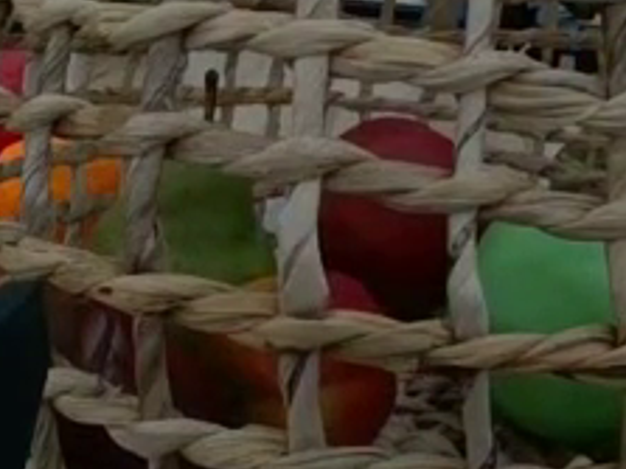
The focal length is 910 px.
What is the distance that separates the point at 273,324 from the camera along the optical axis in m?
0.132

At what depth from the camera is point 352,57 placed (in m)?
0.136

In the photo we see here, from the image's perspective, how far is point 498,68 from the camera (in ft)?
0.434

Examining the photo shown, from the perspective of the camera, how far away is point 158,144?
0.140 metres
